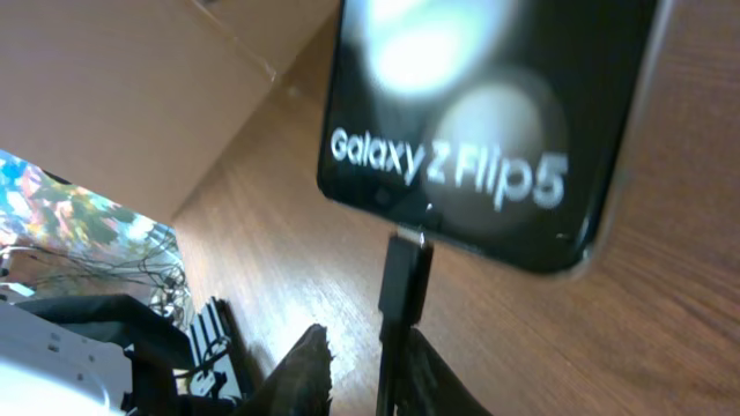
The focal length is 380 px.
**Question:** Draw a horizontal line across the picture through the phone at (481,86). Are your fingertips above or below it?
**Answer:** below

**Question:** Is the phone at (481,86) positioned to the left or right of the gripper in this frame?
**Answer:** right

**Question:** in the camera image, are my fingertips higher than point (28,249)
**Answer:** no

